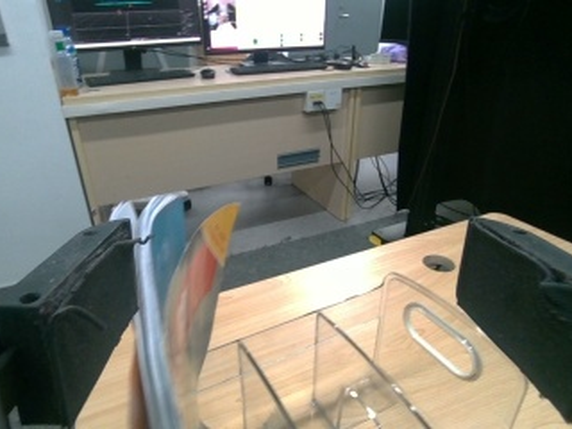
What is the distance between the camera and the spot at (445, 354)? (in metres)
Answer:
0.338m
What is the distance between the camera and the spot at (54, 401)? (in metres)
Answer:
0.060m
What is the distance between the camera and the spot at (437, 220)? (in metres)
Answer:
1.910m
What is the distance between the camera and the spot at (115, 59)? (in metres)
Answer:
1.832m
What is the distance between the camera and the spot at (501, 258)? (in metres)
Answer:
0.085m
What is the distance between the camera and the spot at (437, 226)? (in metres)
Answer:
1.891m
